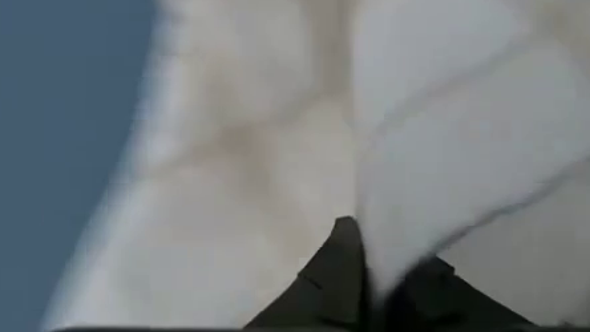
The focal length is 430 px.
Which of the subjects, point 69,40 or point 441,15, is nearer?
point 441,15

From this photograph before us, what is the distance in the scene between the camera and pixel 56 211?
24.1cm

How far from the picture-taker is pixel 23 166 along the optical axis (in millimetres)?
253

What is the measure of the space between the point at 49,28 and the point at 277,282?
211mm

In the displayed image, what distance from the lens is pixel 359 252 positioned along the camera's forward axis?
0.277 ft

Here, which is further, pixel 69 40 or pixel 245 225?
pixel 69 40

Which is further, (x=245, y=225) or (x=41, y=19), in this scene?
(x=41, y=19)

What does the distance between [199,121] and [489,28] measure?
0.14 m

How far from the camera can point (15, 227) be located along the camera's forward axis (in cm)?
24.5

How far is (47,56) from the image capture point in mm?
266

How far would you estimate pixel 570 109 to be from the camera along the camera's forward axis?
0.18 metres

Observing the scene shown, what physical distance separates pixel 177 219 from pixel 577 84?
0.19 meters

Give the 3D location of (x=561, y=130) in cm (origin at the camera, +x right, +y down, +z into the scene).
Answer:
(11.7, -1.5, 18.0)

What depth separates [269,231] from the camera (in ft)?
0.63

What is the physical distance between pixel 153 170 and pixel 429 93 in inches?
5.21

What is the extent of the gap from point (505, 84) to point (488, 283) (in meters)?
0.09

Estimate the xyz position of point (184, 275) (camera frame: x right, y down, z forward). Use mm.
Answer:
(-50, 50, 198)

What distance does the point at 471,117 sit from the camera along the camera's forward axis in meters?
0.18

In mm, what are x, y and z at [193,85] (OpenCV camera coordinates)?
(-49, -39, 212)

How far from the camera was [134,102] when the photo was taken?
0.24 m

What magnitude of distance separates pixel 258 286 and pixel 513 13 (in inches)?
6.53
